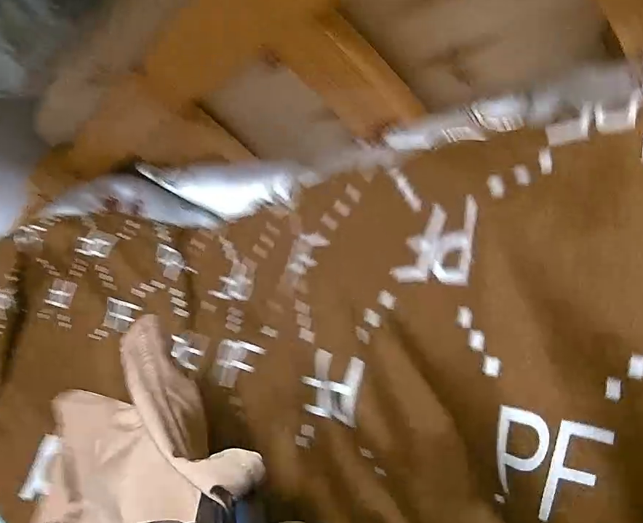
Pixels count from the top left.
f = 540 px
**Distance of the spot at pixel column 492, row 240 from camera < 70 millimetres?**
Nope.

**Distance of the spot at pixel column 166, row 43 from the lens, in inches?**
14.3 inches.

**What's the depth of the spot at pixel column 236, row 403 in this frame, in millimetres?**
268 millimetres.

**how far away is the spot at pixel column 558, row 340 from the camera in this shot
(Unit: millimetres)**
128 millimetres.

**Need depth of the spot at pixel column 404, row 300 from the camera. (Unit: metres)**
0.177 metres.

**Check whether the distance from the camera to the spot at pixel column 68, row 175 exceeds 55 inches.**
Nope.

